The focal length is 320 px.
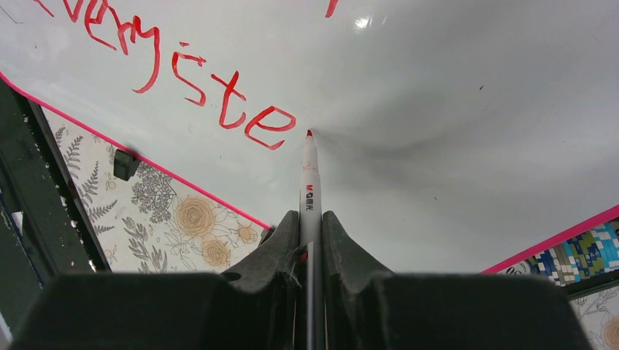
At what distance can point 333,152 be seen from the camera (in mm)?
191

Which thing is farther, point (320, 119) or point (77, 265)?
point (77, 265)

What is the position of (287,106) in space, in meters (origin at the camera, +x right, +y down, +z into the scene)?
(-0.014, -0.041, 0.181)

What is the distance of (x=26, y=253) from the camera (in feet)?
1.079

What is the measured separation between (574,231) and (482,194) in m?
0.050

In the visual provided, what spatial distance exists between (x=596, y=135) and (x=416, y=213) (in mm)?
96

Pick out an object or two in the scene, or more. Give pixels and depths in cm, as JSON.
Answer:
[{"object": "slim white marker", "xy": [309, 175], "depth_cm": 15.6}]

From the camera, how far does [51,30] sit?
0.691 feet

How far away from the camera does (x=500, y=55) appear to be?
123mm

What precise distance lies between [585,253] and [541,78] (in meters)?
0.187

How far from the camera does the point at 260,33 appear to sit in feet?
0.511

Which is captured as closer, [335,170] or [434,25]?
[434,25]

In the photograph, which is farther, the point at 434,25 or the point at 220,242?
the point at 220,242

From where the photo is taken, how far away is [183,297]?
3.3cm

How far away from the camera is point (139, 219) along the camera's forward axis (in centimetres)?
32.0

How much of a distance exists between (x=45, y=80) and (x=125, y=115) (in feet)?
0.248

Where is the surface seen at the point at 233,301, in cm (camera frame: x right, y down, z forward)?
(-1.0, 1.6, 4.2)

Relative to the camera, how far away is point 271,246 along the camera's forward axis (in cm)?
10.0
